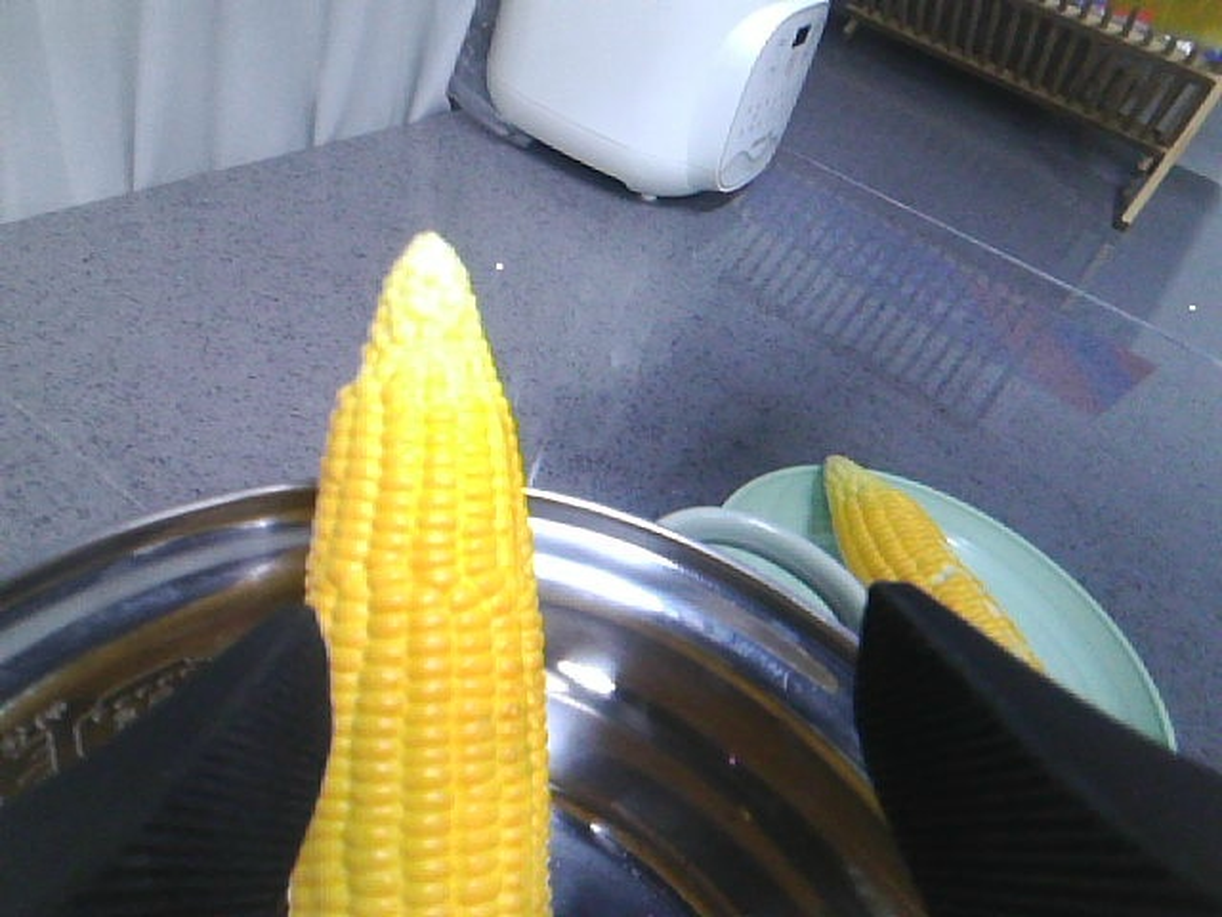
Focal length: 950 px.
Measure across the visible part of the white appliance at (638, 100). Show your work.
Actual size ≈ 22.8 cm
Opposite edges: (491, 100), (797, 100)
Apparent size = 797 - 491 = 306 px
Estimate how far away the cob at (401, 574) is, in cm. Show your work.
Actual size ≈ 4.0 cm
Opposite edges: (306, 574), (533, 574)
Apparent size = 533 - 306 = 227 px
Depth = focal length × actual size / apparent size = 950 × 4.0 / 227 = 16.7 cm
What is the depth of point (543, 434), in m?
0.460
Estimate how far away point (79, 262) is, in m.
0.469
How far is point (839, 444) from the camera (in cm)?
52.7
